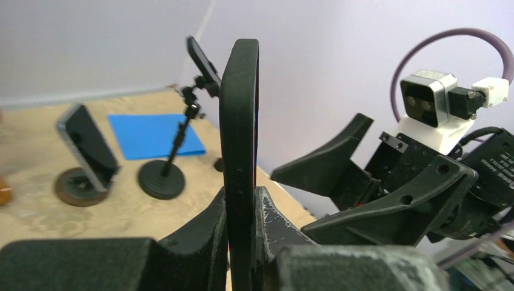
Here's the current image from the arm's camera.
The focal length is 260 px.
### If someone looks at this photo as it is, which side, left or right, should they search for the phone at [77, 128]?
left

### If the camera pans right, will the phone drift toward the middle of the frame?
no

